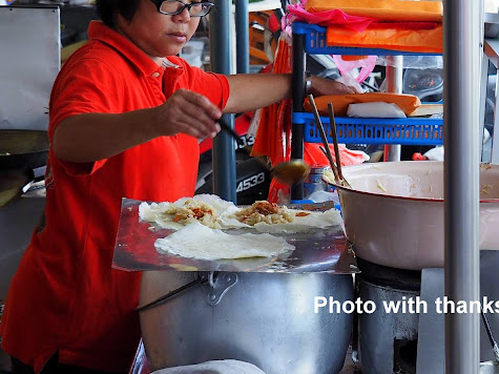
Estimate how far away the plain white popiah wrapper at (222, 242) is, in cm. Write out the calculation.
Edge pixels: (158, 238), (284, 253)
True size: about 21.0 cm
Size in pixels = sqrt((284 - 158)^2 + (253 - 238)^2) = 127 px
Focal length: about 1620 px
Depth = focal length * true size / size in pixels = 1620 * 21.0 / 127 = 267.9 cm
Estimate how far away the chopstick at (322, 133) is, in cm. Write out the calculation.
Edge pixels: (311, 95), (341, 183)
True size: about 16.0 cm
Size in pixels = sqrt((341 - 311)^2 + (183 - 95)^2) = 93 px
Depth = focal length * true size / size in pixels = 1620 * 16.0 / 93 = 278.7 cm
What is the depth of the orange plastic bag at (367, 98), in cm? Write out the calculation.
Edge pixels: (315, 104), (420, 104)
True size: about 25.0 cm
Size in pixels = 420 - 315 = 105 px
Depth = focal length * true size / size in pixels = 1620 * 25.0 / 105 = 385.7 cm
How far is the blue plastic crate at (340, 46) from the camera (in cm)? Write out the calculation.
Edge pixels: (292, 36), (442, 40)
True size: about 34.9 cm
Size in pixels = sqrt((442 - 292)^2 + (40 - 36)^2) = 150 px
Depth = focal length * true size / size in pixels = 1620 * 34.9 / 150 = 376.9 cm
